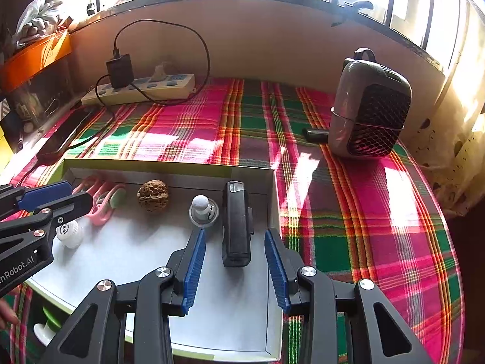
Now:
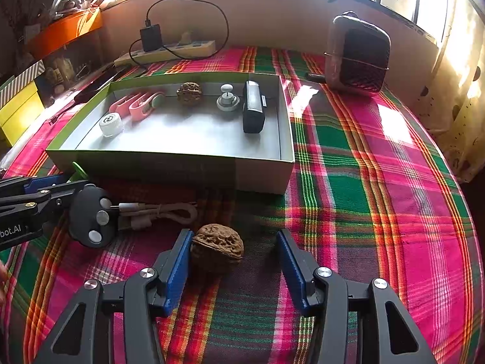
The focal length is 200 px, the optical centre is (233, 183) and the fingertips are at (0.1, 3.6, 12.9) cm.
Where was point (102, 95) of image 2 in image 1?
[58, 172]
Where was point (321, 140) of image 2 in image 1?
[319, 262]
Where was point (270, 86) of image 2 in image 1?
[260, 181]
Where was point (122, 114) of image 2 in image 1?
[81, 212]
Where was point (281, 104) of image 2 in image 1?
[273, 217]
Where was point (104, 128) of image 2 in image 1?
[62, 239]
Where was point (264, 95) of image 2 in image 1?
[251, 202]
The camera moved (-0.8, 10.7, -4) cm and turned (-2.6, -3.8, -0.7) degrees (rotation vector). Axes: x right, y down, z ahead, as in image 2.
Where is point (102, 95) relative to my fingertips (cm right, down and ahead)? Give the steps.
In image 1: (58, 172)
Lens distortion: too large to triangulate
Depth by eye ≈ 21.4 cm
Right of the camera ≈ -18.2 cm
Down from the camera ≈ -12.4 cm
Offset = (right, down, depth) − fingertips = (-18.2, -12.4, 21.4) − (0.1, 3.6, 12.9) = (-18.3, -16.0, 8.5) cm
Between the fingers? no
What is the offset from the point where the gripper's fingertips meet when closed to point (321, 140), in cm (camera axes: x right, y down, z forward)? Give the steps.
In image 1: (319, 262)
Lens distortion: too large to triangulate
Depth by eye ≈ 18.8 cm
Right of the camera ≈ 9.1 cm
Down from the camera ≈ -4.5 cm
Offset = (right, down, depth) − fingertips = (9.1, -4.5, 18.8) − (0.1, 3.6, 12.9) = (9.0, -8.1, 5.9) cm
Between the fingers? no
